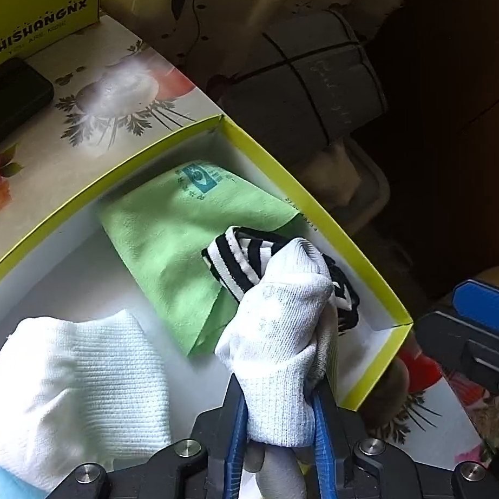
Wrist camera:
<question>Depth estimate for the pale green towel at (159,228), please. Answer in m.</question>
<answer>0.15 metres</answer>
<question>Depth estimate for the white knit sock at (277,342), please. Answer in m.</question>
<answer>0.10 metres</answer>
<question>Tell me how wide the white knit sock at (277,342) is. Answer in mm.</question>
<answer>37 millimetres</answer>
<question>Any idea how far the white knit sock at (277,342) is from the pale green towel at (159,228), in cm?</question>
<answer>8 centimetres</answer>
